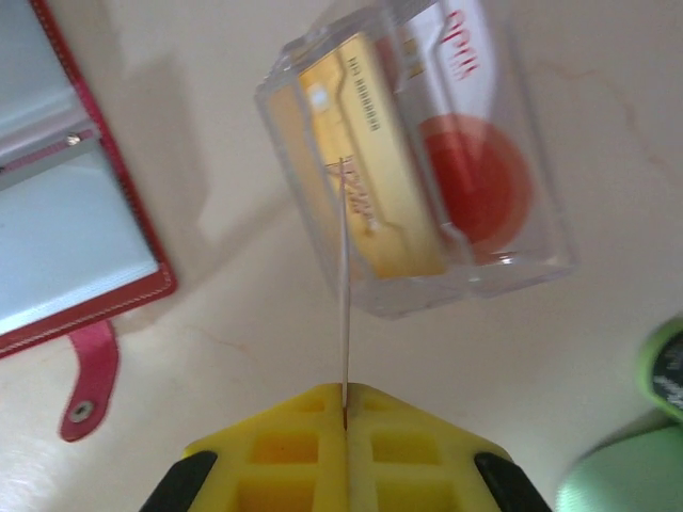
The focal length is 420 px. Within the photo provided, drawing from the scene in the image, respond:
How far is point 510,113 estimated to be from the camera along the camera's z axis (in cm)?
13.0

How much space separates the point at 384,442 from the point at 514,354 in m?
0.16

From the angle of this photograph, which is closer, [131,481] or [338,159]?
[338,159]

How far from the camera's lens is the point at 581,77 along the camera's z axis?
0.605 ft

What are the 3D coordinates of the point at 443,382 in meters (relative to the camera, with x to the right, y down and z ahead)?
(0.052, 0.064, 0.211)

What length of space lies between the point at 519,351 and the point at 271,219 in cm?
13.8

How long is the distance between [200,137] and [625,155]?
194 mm

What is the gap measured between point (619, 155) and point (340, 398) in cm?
18.5

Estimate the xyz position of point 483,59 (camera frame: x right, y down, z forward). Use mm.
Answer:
(44, -60, 128)

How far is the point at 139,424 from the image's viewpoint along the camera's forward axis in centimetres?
21.0

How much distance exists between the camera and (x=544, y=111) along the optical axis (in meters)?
0.19

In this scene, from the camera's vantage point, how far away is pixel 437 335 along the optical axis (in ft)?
0.67

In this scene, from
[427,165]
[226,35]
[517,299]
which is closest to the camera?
[427,165]

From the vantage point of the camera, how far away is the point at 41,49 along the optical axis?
16.9cm

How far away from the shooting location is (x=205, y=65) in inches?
7.03

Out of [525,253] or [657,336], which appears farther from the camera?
[657,336]

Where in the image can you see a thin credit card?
(343, 267)

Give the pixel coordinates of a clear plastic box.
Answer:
[512,267]

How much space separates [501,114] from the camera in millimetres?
131
